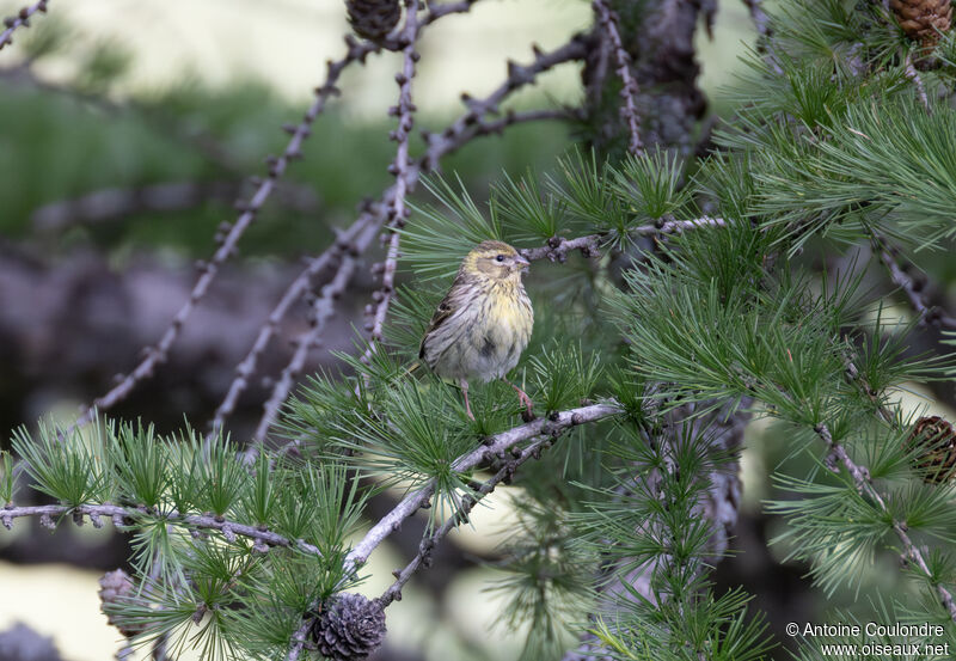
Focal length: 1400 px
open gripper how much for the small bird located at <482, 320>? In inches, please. 2.3 inches
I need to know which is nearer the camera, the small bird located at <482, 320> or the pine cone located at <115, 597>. the pine cone
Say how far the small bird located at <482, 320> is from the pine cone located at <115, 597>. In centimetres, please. 28.4 centimetres
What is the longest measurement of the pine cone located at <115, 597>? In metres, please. 0.034 metres
